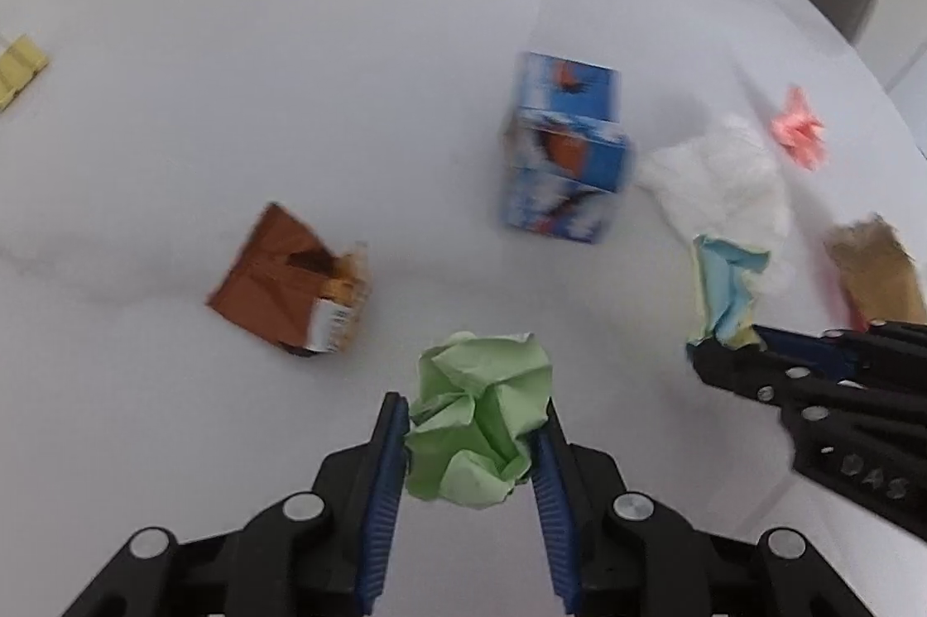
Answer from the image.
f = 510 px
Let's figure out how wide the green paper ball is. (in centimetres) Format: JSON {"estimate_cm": 3.0}
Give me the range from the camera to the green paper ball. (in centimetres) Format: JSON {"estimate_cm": 10.9}
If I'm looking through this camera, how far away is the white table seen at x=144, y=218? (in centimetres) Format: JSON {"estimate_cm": 20.3}
